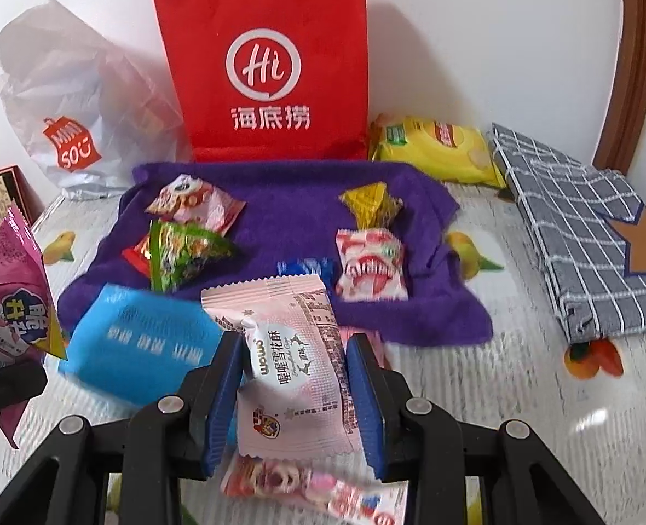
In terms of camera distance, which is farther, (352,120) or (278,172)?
(278,172)

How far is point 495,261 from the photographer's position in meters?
0.32

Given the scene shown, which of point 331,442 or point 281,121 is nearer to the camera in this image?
point 331,442

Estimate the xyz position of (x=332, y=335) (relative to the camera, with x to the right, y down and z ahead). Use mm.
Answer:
(4, 27, 124)

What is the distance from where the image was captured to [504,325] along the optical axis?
26.5 cm

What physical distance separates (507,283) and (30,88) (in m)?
0.58

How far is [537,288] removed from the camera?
0.29 meters

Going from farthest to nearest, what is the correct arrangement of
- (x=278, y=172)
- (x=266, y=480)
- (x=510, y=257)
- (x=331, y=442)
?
(x=278, y=172)
(x=510, y=257)
(x=266, y=480)
(x=331, y=442)

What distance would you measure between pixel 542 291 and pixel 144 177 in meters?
0.47

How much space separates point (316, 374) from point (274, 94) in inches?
12.68

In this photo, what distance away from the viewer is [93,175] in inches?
15.30

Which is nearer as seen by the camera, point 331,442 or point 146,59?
point 331,442

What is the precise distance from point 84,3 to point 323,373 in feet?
2.06

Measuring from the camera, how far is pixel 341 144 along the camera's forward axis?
1.231 feet

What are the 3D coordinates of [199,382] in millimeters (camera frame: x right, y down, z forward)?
(-33, 33, 83)

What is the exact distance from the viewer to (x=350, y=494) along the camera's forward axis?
6.71 inches

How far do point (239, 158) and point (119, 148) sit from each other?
0.16m

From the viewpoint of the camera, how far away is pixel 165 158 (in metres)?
0.41

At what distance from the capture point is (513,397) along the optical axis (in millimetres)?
218

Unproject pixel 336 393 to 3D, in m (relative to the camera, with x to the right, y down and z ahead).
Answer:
(0.005, 0.046, 0.113)

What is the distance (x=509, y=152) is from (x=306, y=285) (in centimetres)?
36.6

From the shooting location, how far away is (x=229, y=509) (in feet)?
0.56

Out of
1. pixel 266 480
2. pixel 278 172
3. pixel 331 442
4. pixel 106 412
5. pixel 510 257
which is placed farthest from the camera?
pixel 278 172
